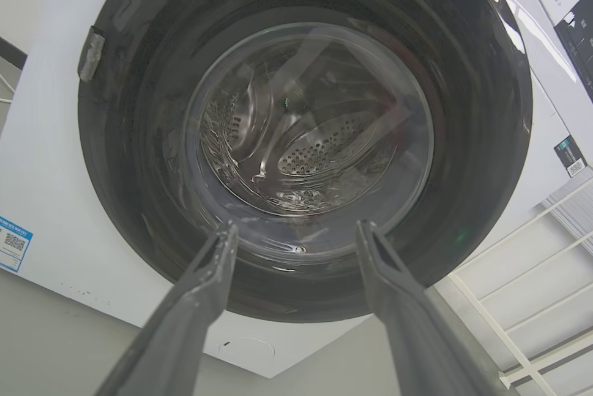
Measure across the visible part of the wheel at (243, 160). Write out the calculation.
Actual size ≈ 50.8 cm
Opposite edges: (85, 160), (524, 160)
Size in pixels = 524 - 85 = 439 px
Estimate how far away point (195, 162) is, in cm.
40.7
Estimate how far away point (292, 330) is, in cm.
59.4
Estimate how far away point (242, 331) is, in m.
0.592
